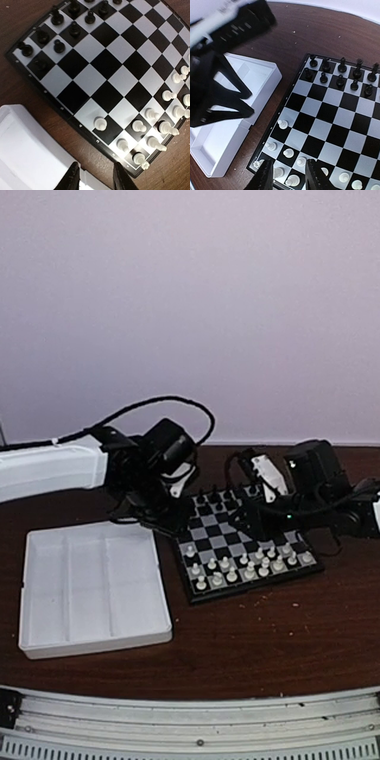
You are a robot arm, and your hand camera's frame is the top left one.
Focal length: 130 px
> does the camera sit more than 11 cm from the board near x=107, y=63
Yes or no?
Yes.
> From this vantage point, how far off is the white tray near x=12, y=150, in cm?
17.3 cm.
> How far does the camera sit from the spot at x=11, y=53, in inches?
6.5 in.
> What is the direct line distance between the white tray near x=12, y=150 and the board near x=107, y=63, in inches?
7.9 in.
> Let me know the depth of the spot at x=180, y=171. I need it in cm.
20.2 cm.
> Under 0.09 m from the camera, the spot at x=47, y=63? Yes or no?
No.
